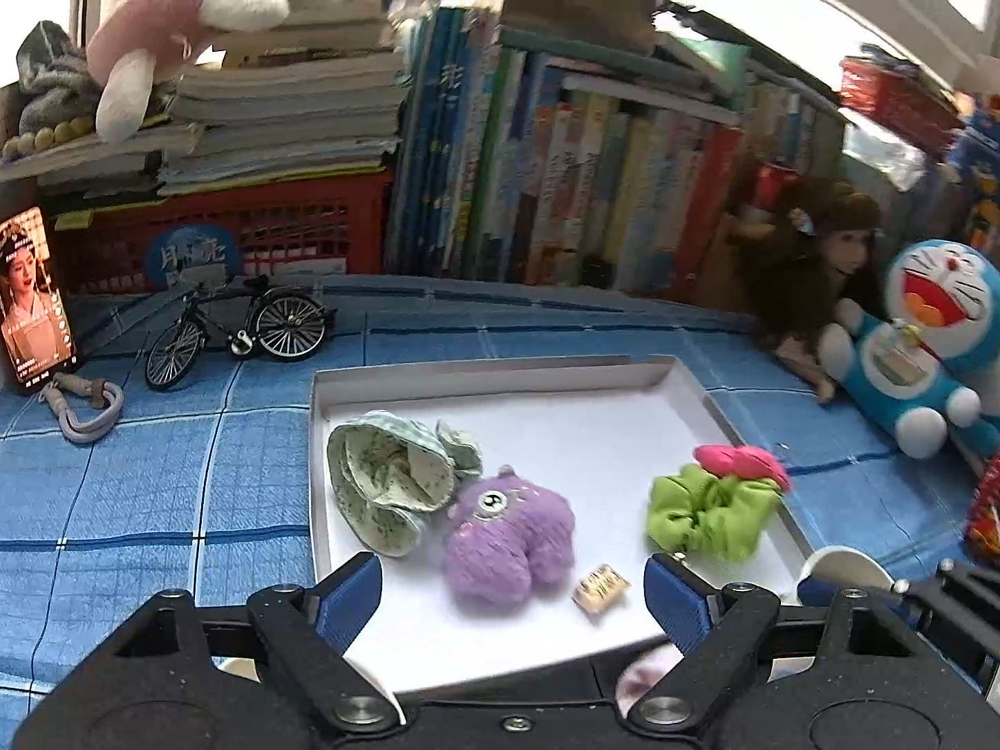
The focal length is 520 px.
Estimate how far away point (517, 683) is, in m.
0.238
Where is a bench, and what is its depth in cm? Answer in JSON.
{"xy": [140, 484], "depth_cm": 27.7}
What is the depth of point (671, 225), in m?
0.547
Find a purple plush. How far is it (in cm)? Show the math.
Position in the image: (510, 536)
Edge pixels: (446, 535), (573, 546)
Size in pixels = √((573 − 446)² + (546 − 535)²) = 127 px
Real size ≈ 7.1 cm
Depth = focal length × real size ÷ size in pixels = 520 × 7.1 ÷ 127 = 29.1 cm
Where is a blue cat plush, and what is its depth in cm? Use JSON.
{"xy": [949, 346], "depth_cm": 38.7}
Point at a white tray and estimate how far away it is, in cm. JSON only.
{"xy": [493, 377], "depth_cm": 38.9}
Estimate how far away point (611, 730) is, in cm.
5.7
